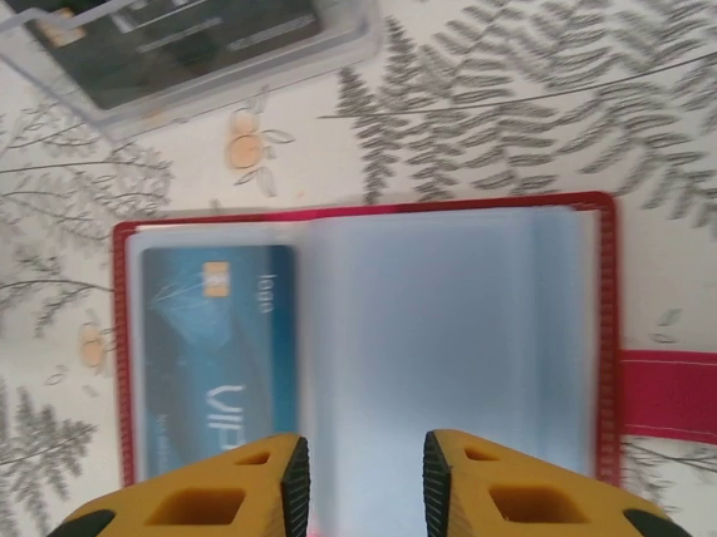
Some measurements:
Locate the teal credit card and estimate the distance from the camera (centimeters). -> x=219, y=353, 15.7cm
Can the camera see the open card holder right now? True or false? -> true
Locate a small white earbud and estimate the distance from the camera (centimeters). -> not in frame
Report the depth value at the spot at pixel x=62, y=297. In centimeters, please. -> 18.9cm
